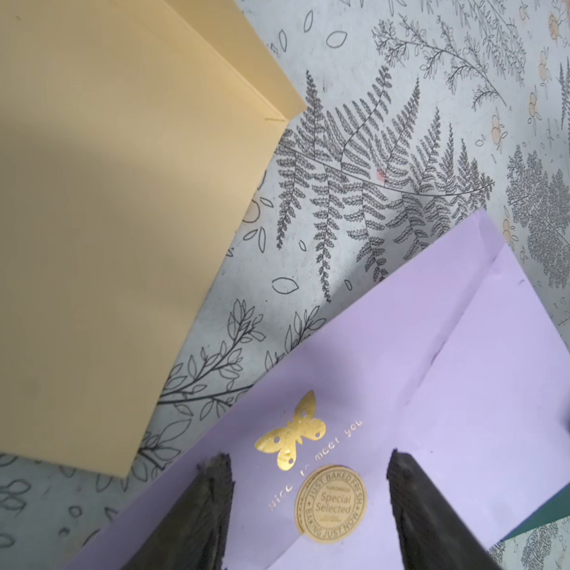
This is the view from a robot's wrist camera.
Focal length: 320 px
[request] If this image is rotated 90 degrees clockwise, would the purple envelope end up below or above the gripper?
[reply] below
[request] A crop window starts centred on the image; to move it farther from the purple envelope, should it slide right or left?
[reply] left
